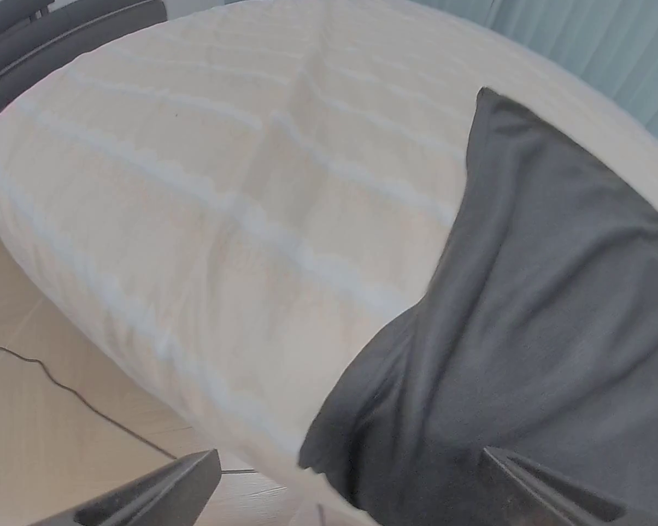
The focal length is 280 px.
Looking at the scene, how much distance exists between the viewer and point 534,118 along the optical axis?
0.284 m

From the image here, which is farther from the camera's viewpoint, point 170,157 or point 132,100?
point 132,100

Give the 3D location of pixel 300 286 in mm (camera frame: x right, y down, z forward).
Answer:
(-13, 11, 131)

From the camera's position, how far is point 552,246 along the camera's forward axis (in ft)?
0.531

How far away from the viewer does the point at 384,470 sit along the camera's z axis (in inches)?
3.66

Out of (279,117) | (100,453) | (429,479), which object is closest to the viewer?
(429,479)

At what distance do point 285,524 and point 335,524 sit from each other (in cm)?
9.4

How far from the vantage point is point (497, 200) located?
181mm

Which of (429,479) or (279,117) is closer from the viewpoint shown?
(429,479)

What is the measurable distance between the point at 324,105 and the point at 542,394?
0.253m

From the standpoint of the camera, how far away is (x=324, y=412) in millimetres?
103

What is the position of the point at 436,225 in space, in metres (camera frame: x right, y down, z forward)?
(0.063, -0.024, 0.163)

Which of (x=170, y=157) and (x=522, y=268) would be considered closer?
(x=522, y=268)

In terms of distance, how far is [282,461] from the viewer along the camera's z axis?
10.2 cm

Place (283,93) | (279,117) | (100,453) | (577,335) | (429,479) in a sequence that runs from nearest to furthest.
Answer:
(429,479) < (577,335) < (279,117) < (283,93) < (100,453)

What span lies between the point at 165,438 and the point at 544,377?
0.572 metres

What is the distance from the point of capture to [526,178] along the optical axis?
206 millimetres

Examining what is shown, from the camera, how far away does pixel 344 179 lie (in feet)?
0.578

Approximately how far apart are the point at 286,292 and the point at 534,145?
0.940 ft

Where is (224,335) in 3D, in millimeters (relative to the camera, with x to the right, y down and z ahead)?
(-46, 30, 117)

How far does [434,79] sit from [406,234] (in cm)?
27.6

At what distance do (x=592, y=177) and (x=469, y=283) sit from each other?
258 millimetres

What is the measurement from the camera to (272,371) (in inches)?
4.35
